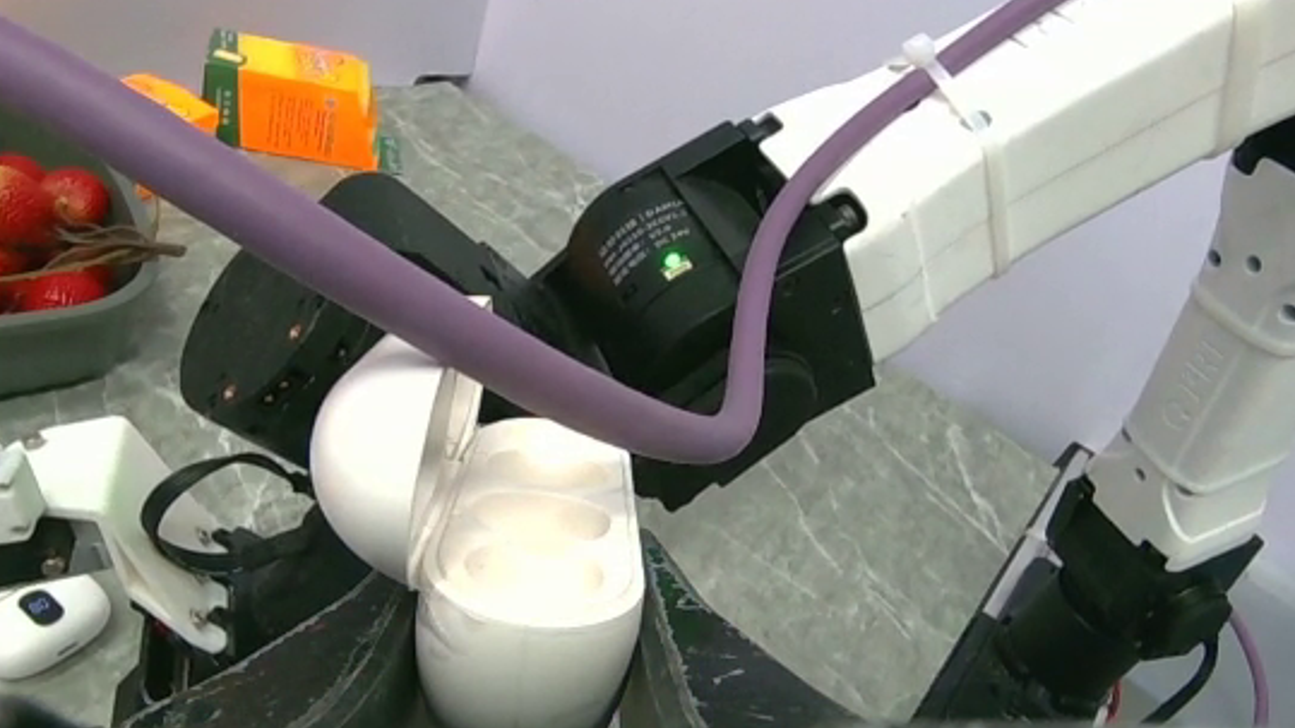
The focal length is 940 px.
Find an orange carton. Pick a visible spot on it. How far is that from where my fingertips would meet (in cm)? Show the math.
Where the fingertips would meet: at (543, 543), depth: about 14.9 cm
Orange carton: at (291, 99), depth: about 73.8 cm
Forward = object depth - fingertip depth = 73.8 - 14.9 = 58.9 cm
Right of the fingertips: about -22.2 cm
Down from the fingertips: about -27.9 cm
Straight-line distance = sqrt(forward^2 + right^2 + down^2) = sqrt(58.9^2 + (-22.2)^2 + (-27.9)^2) = 68.9 cm
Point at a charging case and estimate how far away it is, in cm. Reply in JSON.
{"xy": [505, 520], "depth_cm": 11.0}
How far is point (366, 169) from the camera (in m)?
0.79
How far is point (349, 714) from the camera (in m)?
0.08
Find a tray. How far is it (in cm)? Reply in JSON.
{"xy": [10, 354], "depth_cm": 46.4}
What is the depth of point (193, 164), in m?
0.09
